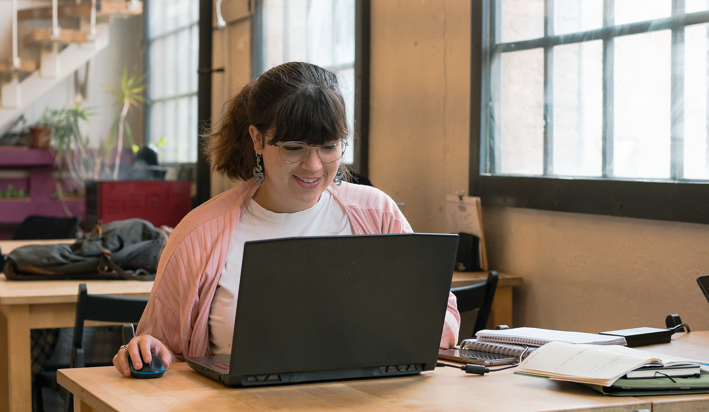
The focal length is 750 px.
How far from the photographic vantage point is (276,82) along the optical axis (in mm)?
1671

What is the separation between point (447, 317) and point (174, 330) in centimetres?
61

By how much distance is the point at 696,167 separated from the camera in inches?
79.7

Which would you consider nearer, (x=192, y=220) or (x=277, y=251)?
(x=277, y=251)

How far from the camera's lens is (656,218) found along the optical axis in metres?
2.10

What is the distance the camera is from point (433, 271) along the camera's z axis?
1269 millimetres

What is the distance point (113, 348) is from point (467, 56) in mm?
1894

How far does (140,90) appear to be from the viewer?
24.8ft

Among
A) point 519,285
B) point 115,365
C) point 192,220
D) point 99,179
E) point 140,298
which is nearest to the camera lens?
point 115,365

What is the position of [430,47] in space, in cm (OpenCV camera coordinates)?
(32, -66, 316)

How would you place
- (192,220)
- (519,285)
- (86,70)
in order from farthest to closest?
(86,70) > (519,285) > (192,220)

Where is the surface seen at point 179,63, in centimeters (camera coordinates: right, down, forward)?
(-164, -133, 704)

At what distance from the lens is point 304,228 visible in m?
1.80

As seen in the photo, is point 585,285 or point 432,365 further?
point 585,285

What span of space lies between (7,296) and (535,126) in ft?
6.03

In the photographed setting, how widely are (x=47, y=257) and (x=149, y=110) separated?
5.45 meters

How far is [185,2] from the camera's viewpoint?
687cm

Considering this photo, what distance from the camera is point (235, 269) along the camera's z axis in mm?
1678

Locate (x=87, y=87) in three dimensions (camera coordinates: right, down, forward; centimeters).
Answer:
(-297, -132, 837)

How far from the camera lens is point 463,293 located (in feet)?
7.78

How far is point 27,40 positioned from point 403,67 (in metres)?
5.31

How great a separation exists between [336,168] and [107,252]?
140cm

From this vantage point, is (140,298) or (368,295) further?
(140,298)
